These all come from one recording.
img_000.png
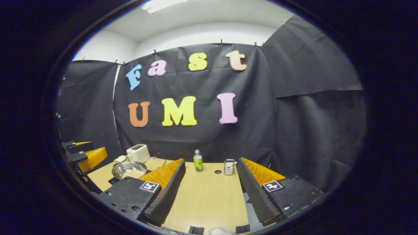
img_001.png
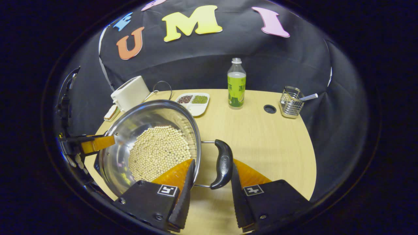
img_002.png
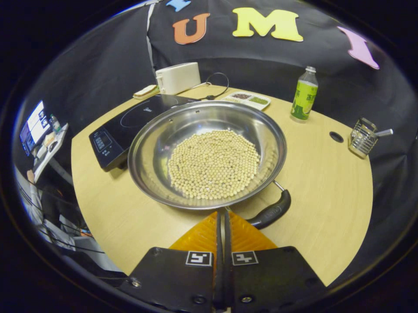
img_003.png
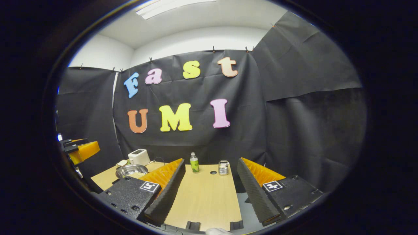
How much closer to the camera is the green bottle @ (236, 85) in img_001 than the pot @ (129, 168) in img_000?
21.8 cm
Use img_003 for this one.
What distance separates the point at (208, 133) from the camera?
100.5 cm
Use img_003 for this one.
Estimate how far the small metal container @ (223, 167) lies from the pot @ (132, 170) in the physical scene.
76.7 cm
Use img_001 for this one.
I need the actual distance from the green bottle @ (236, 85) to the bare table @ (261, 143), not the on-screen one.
22.5 cm
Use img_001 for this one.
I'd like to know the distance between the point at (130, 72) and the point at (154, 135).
76.9 cm
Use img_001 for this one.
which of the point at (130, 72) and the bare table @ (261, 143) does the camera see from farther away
the point at (130, 72)
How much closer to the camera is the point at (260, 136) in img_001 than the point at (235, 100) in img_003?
67.1 cm
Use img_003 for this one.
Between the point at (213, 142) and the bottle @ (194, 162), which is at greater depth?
the point at (213, 142)
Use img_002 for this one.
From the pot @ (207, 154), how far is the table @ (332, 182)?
28.2 cm
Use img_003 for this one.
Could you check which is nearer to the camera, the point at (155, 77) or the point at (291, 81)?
the point at (291, 81)
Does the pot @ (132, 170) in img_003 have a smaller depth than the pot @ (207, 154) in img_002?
no
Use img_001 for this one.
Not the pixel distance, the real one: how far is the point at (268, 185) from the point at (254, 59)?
61.4 cm
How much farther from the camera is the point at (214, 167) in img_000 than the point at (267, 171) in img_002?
55.5 cm
